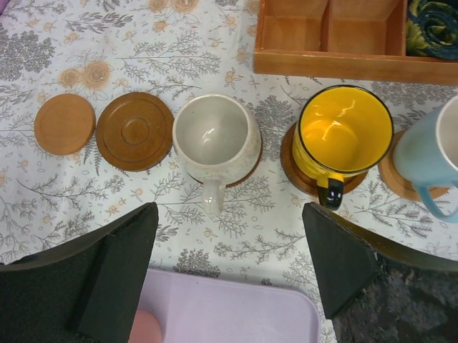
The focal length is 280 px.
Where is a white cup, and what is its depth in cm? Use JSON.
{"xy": [215, 132], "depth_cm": 35.6}
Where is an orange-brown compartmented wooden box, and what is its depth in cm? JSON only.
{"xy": [325, 38], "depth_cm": 35.1}
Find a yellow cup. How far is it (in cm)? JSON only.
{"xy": [344, 128], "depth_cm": 34.2}
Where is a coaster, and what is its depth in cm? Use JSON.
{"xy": [391, 178], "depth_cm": 33.6}
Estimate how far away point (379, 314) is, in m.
0.07
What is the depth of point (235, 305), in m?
0.33
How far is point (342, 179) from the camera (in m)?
0.27
